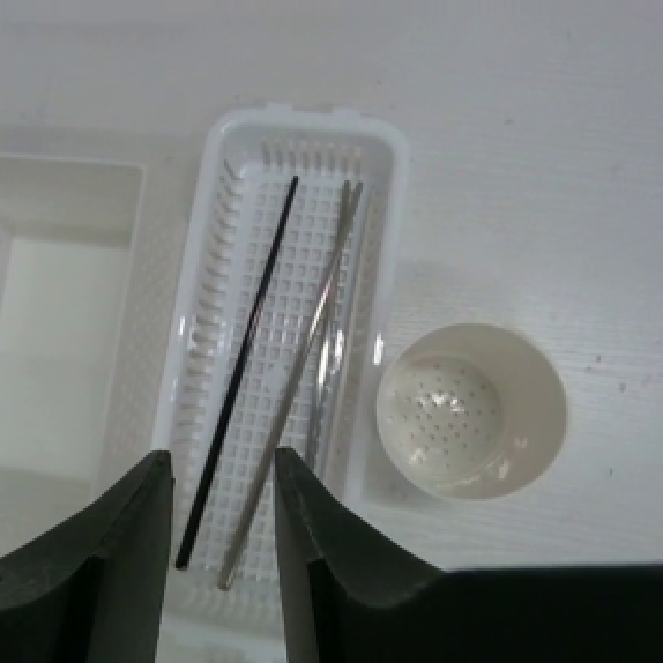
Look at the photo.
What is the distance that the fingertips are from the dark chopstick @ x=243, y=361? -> 19.7 cm
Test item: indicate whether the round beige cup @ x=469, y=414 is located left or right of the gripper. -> right
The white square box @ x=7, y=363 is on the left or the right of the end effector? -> left
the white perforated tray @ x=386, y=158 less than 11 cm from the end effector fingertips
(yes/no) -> no
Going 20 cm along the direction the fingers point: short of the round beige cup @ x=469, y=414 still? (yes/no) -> no
